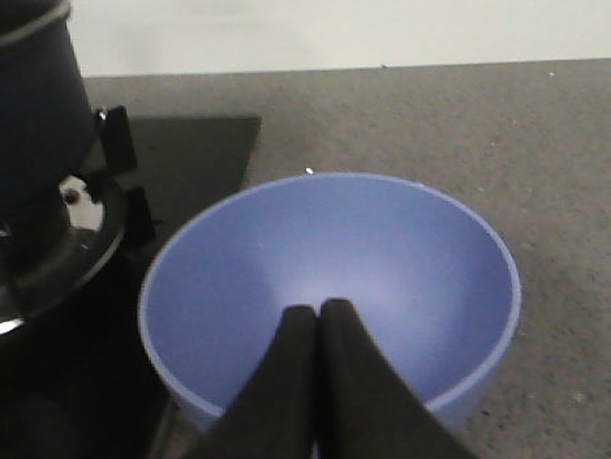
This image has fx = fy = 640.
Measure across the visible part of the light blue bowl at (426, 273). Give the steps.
Actual span: about 14.6 cm
Edge pixels: (141, 300), (520, 302)
Span in the image = sqrt((520 - 141)^2 + (302 - 300)^2) = 379 px
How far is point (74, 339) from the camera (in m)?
0.330
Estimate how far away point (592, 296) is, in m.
0.339
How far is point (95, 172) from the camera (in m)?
0.432
